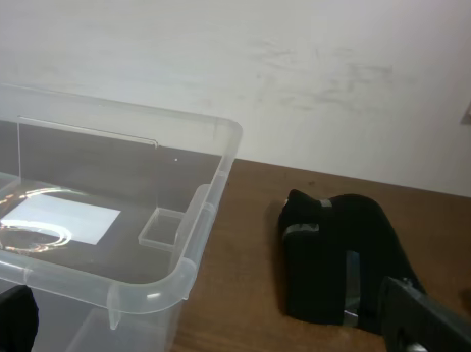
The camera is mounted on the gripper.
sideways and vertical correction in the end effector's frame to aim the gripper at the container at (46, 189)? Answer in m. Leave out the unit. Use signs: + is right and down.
(-0.205, 0.126)
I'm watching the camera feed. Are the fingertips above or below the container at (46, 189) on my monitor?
below
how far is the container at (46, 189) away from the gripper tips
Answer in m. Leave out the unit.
0.412
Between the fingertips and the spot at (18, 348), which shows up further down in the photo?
the spot at (18, 348)
